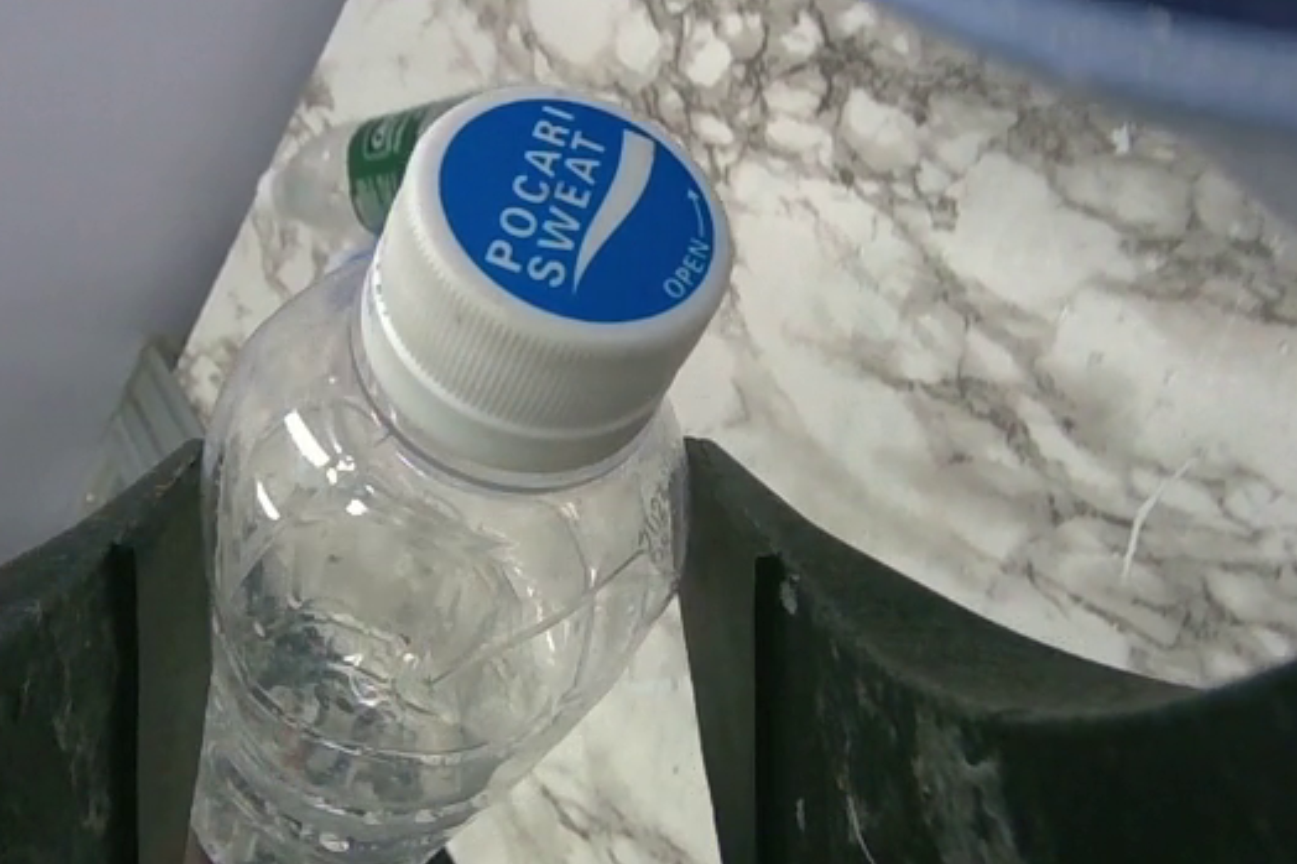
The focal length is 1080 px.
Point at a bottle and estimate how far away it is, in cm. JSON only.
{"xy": [444, 469], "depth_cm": 10.1}
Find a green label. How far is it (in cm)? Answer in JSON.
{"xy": [387, 134], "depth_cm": 51.7}
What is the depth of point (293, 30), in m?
0.714
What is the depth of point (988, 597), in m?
0.340
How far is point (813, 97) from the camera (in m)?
0.419
